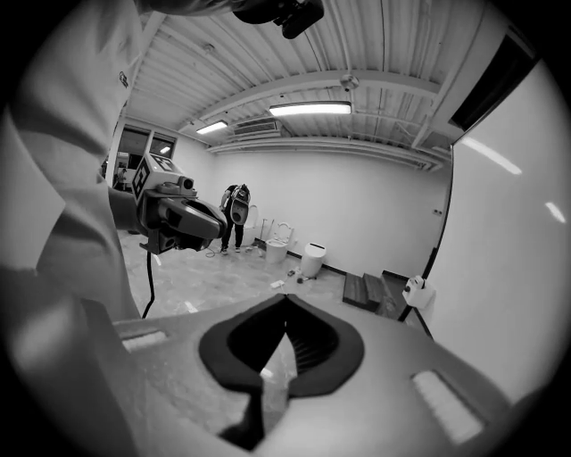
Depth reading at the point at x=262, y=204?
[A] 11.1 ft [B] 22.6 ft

[A] 11.1 ft

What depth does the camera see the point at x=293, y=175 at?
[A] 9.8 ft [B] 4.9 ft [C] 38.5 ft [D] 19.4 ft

[A] 9.8 ft

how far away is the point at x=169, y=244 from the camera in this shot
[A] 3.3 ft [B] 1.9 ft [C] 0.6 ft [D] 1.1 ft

[C] 0.6 ft

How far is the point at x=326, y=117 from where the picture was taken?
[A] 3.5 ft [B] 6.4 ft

[B] 6.4 ft

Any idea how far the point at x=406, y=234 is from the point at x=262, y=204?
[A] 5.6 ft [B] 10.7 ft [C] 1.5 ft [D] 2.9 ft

[B] 10.7 ft

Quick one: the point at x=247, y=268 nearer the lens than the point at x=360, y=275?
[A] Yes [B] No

[A] Yes

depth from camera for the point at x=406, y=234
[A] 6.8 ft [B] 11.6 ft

[A] 6.8 ft

